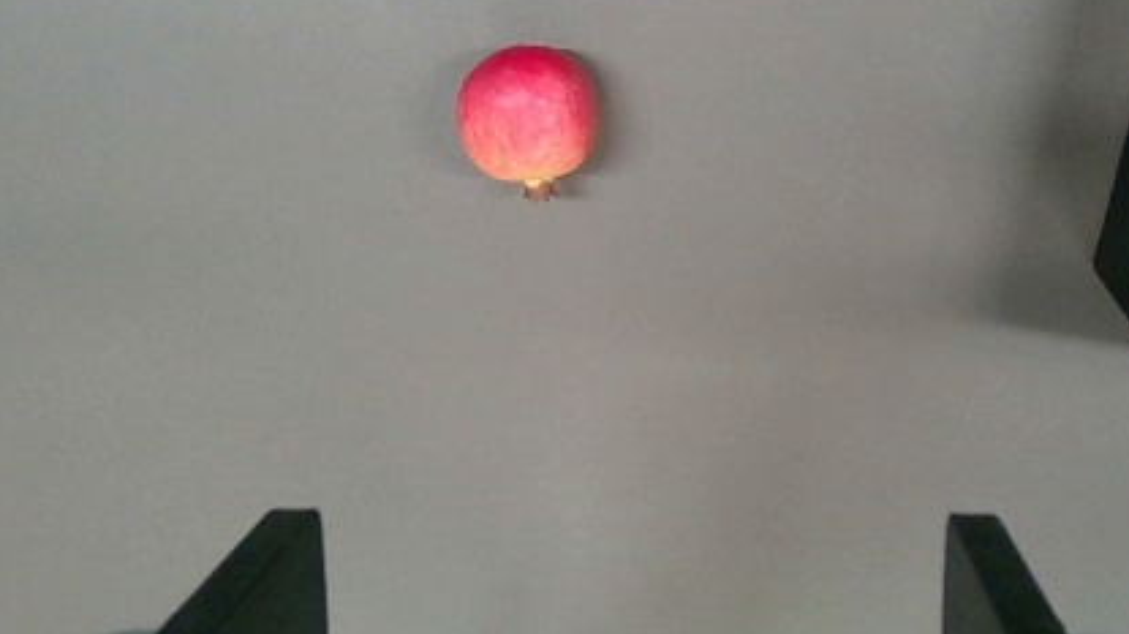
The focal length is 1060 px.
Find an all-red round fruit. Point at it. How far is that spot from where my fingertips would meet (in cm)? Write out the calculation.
Where the fingertips would meet: pixel (633, 568), depth ≈ 16.4 cm
All-red round fruit: pixel (523, 104), depth ≈ 56.5 cm
Ahead = object depth − fingertip depth = 56.5 − 16.4 = 40.1 cm
Right of the fingertips ≈ -8.4 cm
Down from the fingertips ≈ -9.7 cm
Distance = √(ahead² + right² + down²) = √(40.1² + (-8.4)² + (-9.7)²) = 42.1 cm
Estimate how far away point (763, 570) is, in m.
0.69
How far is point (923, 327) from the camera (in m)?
0.65
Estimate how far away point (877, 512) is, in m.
0.67
